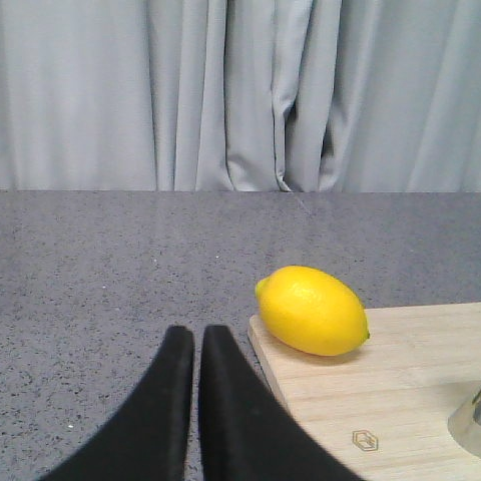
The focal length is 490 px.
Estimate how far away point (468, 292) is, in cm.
53.8
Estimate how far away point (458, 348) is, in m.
0.421
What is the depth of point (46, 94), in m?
0.662
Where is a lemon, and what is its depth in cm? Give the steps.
Pixel: (309, 308)
Edge pixels: (262, 320), (360, 300)
Apparent size = sqrt((360 - 262)^2 + (320 - 300)^2) = 100 px
Real size ≈ 7.7 cm
Depth = focal length * real size / apparent size = 490 * 7.7 / 100 = 37.7 cm
